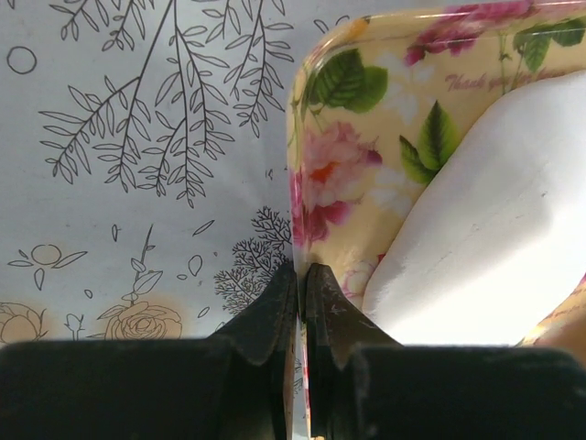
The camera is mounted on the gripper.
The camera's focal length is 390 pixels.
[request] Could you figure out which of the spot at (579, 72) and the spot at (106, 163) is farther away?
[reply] the spot at (579, 72)
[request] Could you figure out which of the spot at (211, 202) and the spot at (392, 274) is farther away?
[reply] the spot at (392, 274)
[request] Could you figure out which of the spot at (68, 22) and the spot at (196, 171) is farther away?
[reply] the spot at (196, 171)
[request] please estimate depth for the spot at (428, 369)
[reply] 3.1 cm
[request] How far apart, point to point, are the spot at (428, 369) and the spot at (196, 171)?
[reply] 10.2 cm
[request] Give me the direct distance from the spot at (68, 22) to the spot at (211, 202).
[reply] 5.9 cm
